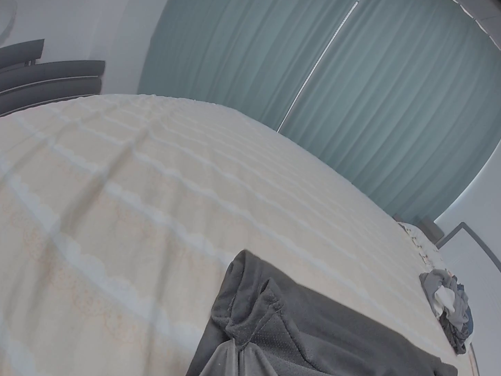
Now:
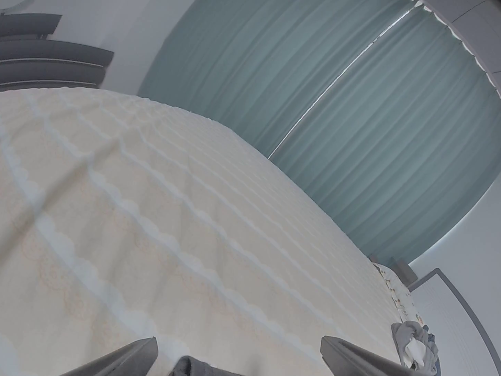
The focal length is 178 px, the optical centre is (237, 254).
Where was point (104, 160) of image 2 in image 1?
[142, 145]
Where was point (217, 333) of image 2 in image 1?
[257, 251]
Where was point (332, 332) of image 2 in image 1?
[356, 266]
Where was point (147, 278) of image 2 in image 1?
[199, 215]
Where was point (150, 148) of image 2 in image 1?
[173, 133]
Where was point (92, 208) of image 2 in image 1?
[146, 176]
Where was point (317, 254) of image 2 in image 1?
[336, 207]
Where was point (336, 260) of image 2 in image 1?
[355, 214]
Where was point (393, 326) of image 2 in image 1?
[421, 276]
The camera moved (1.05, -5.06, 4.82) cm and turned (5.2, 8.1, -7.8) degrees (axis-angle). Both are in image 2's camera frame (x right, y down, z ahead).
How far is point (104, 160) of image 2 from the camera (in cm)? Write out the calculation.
Same point in image 1: (142, 145)
Lens distortion: too large to triangulate
Estimated depth ≈ 17.6 cm
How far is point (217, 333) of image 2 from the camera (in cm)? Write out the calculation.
Same point in image 1: (257, 251)
Lens distortion: small
Without the rotation = (257, 251) rotated by (-5.2, -8.1, 7.8) degrees = (231, 268)
Parallax in y = 268 - 333 = -65 px
Pixels from centre = 268 - 254 = 14 px
Depth = (focal length * move down - pixels from centre * move ahead) / parallax = (178 * (-5.06) - 14 * 4.82) / (-65) = (-900.68 - 67.48) / (-65) = -968.16 / (-65) = 14.9 cm
